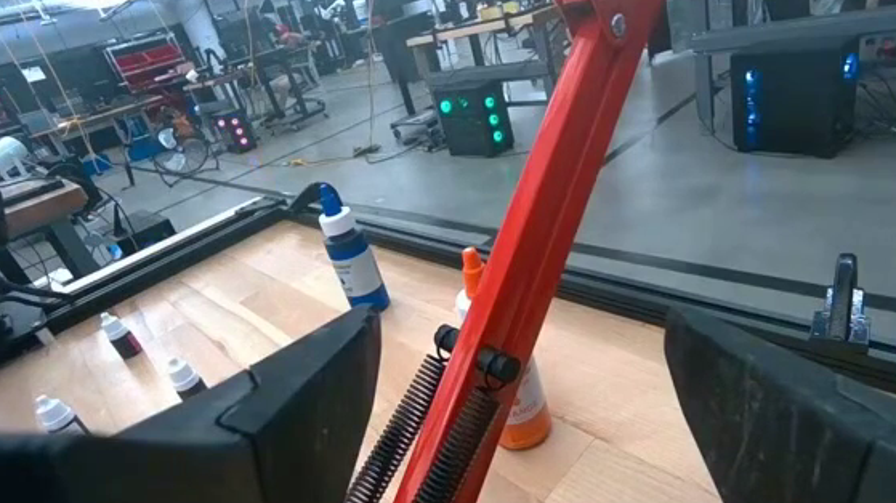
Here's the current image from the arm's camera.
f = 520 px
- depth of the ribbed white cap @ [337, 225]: 0.422 m.
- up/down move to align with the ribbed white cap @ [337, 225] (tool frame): 0.073 m down.
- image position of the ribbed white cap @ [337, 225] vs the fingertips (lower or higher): Higher.
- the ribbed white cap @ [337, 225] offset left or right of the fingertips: 0.127 m left.
